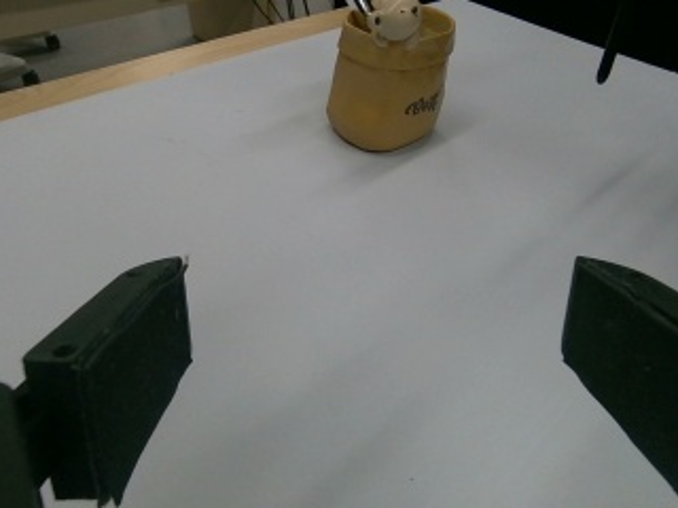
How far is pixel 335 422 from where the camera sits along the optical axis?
18.8cm

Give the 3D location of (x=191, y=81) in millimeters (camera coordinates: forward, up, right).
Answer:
(393, 149, -127)

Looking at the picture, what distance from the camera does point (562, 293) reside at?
0.801 ft

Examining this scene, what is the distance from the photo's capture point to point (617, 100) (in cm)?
40.5

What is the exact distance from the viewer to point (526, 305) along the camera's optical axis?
23.7 cm

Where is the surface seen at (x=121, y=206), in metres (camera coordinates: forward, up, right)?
(0.275, 0.029, -0.132)

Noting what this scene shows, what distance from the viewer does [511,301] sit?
0.238 m

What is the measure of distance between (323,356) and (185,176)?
0.161m

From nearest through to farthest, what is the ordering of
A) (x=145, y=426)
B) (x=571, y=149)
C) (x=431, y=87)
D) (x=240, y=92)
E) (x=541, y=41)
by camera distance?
(x=145, y=426) → (x=431, y=87) → (x=571, y=149) → (x=240, y=92) → (x=541, y=41)

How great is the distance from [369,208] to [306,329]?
9.8cm

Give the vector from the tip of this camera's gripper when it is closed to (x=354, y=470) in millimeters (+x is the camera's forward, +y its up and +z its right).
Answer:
(61, -75, -1)

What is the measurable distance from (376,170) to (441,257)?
0.286 feet

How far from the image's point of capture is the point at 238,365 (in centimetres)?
20.4

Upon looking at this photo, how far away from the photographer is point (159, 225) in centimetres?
26.5

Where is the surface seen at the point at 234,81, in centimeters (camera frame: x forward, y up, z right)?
(39.7, 15.0, -9.2)

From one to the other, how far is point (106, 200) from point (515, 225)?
0.250 meters

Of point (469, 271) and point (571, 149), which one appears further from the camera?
point (571, 149)

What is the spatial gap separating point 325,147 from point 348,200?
0.203ft

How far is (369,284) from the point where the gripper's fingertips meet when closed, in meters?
0.128

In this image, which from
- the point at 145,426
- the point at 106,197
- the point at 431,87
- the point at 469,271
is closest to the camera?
the point at 145,426

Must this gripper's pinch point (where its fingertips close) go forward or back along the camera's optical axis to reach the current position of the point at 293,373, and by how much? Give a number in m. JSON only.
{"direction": "forward", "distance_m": 0.089}

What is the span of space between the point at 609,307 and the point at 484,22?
21.29 inches

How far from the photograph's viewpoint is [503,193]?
303 mm

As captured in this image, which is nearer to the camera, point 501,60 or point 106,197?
point 106,197

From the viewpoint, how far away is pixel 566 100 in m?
0.401

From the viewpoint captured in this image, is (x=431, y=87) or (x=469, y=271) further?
(x=431, y=87)

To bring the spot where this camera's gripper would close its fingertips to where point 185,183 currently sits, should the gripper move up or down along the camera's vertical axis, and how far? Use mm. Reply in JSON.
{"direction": "up", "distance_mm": 53}
